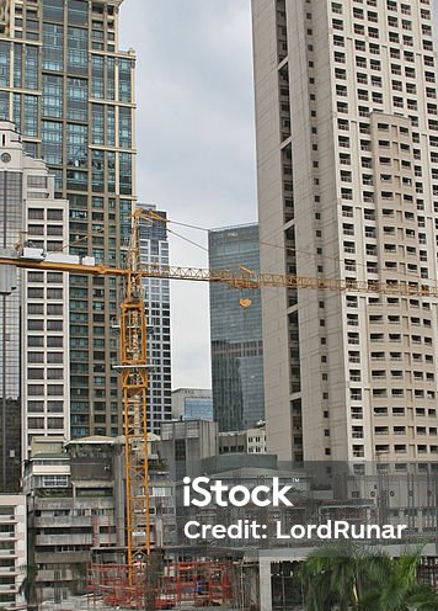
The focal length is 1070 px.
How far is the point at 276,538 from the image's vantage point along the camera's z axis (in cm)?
6004

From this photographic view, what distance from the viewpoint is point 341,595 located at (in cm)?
4507

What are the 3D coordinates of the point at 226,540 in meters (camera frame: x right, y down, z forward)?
(0.45, 13.18, 60.11)

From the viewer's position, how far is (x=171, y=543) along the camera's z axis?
67336mm

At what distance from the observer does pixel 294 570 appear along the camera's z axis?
56.0 meters

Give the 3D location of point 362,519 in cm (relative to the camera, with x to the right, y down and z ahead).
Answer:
(908, 1360, 6807)

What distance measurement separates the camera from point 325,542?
60.1m

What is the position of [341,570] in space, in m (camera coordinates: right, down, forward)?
(5.15, 11.21, 45.22)

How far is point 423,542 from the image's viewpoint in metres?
61.3

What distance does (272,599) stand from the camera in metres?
54.5

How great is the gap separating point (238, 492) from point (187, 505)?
305 centimetres

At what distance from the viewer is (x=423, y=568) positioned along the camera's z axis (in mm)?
61953

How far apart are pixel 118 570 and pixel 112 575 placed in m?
5.71

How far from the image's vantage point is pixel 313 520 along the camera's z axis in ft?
203

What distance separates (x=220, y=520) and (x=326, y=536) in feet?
20.7
